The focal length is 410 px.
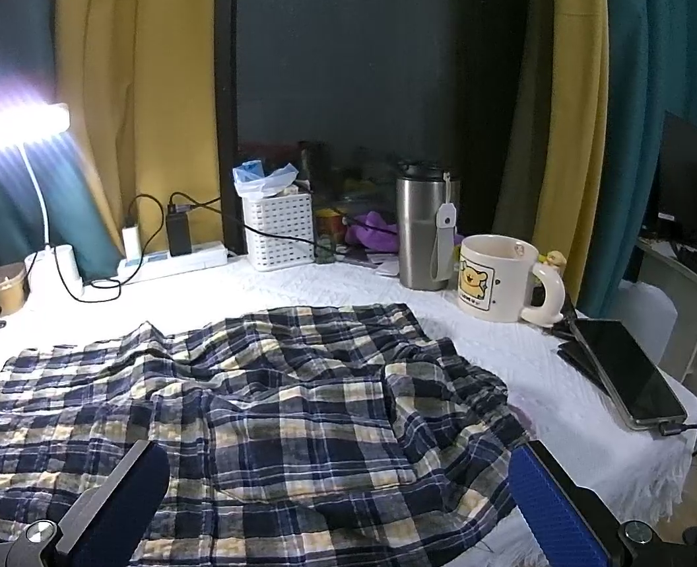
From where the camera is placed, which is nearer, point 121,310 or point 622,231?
point 121,310

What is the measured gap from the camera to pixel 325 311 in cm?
45.2

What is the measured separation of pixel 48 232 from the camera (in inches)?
21.38

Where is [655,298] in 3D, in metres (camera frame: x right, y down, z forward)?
(0.750, 0.013, 0.788)

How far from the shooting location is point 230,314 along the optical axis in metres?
0.490

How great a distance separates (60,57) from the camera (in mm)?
406

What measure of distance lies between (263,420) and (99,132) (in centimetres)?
54.1

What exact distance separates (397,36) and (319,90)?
0.609 ft

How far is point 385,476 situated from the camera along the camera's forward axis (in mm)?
209

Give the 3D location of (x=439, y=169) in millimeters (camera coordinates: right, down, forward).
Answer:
(111, -141, 479)

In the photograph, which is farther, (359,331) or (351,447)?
(359,331)

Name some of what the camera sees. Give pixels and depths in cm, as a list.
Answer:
- white-clothed table (562, 398): 32.1 cm

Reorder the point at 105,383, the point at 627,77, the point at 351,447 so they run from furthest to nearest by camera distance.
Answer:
the point at 627,77
the point at 105,383
the point at 351,447

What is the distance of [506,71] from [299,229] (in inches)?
22.01

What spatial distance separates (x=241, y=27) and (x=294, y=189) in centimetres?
31.4

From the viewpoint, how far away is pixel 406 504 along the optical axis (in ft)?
0.629

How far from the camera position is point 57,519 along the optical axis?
168 millimetres

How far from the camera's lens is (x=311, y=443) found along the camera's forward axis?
0.747 ft
